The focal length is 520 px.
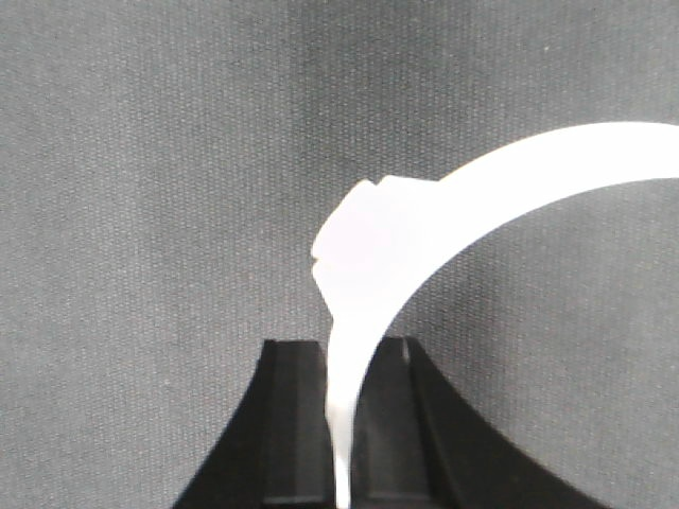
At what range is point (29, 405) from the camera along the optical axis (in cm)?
23.0

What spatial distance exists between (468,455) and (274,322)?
148mm

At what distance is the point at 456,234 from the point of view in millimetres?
100

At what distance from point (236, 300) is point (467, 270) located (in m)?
0.094

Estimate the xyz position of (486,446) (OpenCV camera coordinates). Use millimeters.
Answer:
(22, 31, 78)

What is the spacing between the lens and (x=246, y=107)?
0.203m

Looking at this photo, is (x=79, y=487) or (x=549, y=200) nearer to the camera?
(x=549, y=200)

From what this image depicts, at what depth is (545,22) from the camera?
0.190 metres

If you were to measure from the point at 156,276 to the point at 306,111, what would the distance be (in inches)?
3.57

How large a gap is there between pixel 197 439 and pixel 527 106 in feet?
0.624

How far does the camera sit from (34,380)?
0.228 meters

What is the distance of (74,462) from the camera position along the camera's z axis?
0.232m

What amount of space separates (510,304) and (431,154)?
6.7 centimetres

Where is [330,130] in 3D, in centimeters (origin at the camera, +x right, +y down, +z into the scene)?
(-0.3, -4.1, 20.2)

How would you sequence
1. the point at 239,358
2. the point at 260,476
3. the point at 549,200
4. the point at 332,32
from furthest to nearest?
the point at 239,358 → the point at 332,32 → the point at 549,200 → the point at 260,476

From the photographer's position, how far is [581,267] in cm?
20.2

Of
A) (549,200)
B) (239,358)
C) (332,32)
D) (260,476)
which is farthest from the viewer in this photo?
(239,358)

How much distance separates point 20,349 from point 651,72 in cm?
27.2

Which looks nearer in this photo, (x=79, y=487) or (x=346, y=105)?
(x=346, y=105)

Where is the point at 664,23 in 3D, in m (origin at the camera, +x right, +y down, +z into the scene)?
(0.116, -0.076, 0.188)

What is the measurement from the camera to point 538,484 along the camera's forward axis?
70 mm

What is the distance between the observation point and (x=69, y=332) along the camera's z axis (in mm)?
223
